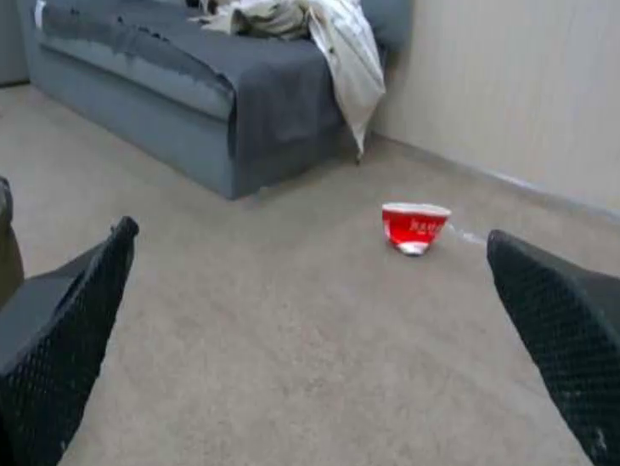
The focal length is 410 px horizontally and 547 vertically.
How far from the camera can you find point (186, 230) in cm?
98.2

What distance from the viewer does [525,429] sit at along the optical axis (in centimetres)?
61.9

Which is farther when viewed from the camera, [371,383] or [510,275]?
[371,383]

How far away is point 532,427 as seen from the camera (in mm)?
624

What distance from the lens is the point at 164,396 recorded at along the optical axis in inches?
23.69

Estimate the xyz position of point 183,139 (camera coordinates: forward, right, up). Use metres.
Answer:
(1.171, -0.362, 0.199)

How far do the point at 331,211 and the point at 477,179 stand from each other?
55.2cm

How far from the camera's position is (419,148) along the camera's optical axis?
153.3 centimetres

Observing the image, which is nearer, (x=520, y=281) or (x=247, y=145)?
(x=520, y=281)

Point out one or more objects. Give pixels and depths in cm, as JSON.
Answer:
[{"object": "tipped red cup", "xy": [415, 225], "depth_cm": 96.9}]

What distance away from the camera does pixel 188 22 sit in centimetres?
135.2

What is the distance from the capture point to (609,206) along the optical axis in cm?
123.9

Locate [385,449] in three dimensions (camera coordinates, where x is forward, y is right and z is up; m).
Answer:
(0.569, 0.102, -0.223)

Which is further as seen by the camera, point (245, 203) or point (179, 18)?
point (179, 18)

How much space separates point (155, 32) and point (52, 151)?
1.567 ft

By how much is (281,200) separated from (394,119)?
625 millimetres

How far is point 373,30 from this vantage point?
4.505 feet

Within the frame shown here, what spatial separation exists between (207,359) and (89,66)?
114.4cm
